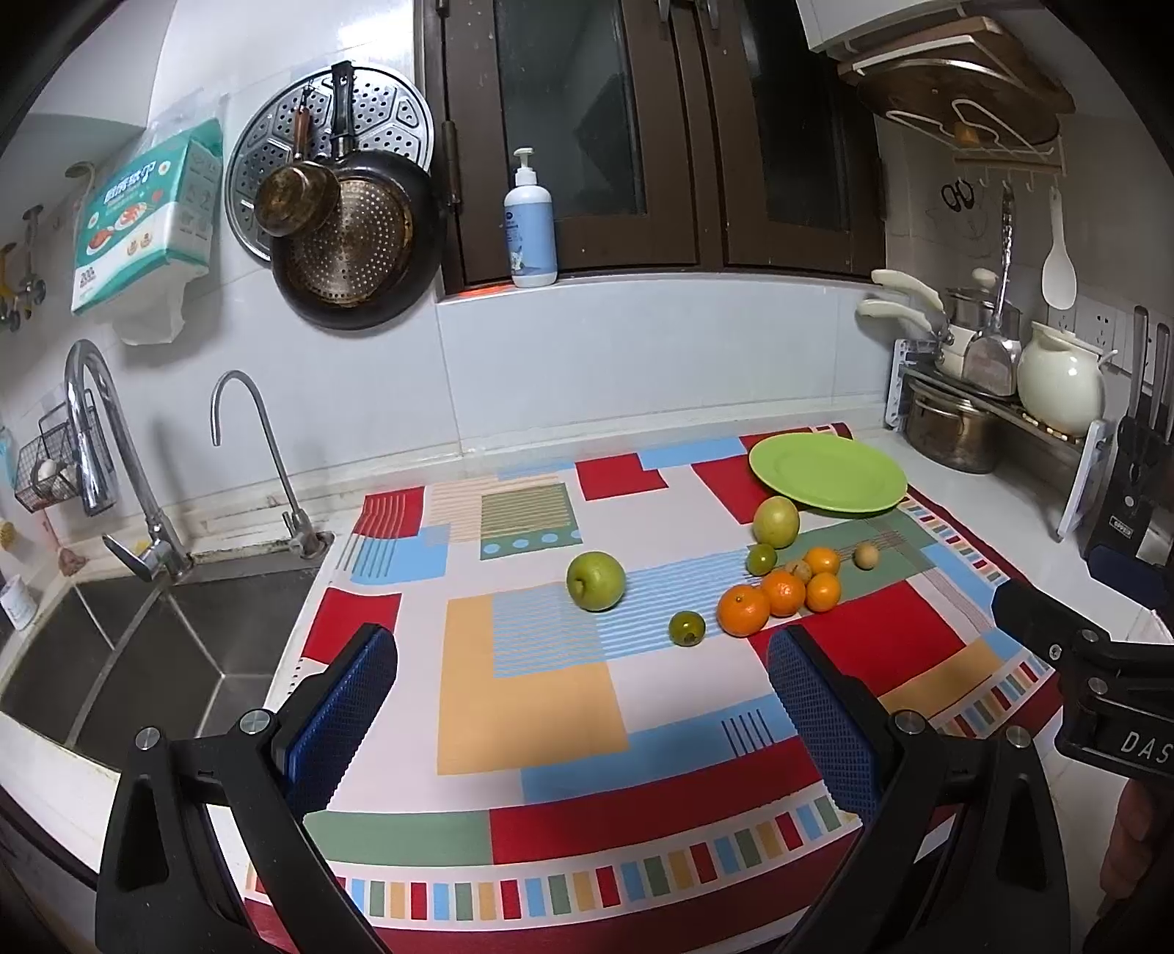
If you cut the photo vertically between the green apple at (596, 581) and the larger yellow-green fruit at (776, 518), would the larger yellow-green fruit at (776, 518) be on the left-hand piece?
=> no
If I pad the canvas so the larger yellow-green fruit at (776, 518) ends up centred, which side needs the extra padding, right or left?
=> right
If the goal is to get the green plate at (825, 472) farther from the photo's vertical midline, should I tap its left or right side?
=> left
